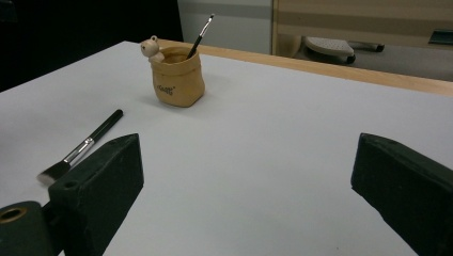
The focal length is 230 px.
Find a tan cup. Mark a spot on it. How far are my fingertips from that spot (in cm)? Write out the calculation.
Where the fingertips would meet: at (244, 141), depth: about 11.2 cm
Tan cup: at (178, 82), depth: about 35.1 cm
Ahead = object depth - fingertip depth = 35.1 - 11.2 = 23.9 cm
Right of the fingertips: about -8.0 cm
Down from the fingertips: about -7.5 cm
Total distance = sqrt(ahead^2 + right^2 + down^2) = sqrt(23.9^2 + (-8.0)^2 + (-7.5)^2) = 26.3 cm
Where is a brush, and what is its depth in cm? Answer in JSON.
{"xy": [47, 177], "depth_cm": 26.6}
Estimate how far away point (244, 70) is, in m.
0.46
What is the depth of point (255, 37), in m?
1.55
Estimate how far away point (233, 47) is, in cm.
164.3
